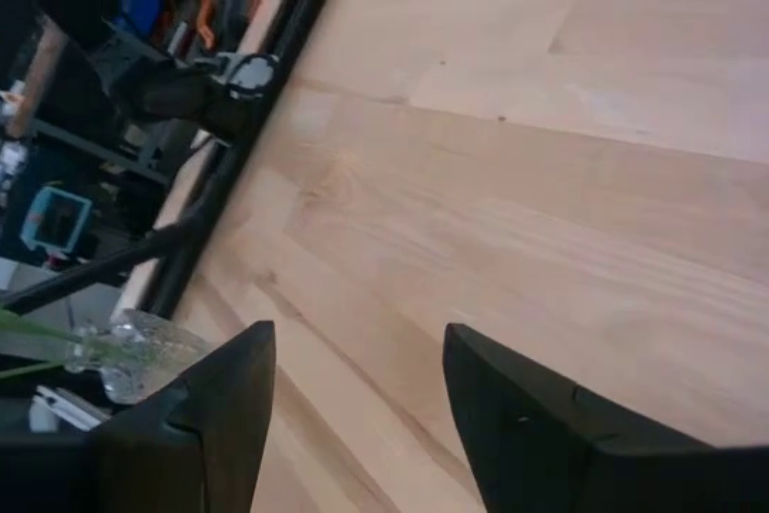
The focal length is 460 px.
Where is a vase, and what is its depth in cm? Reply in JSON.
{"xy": [141, 349], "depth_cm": 40.4}
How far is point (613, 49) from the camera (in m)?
0.254
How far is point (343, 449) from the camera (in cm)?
31.0
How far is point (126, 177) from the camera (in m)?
2.692
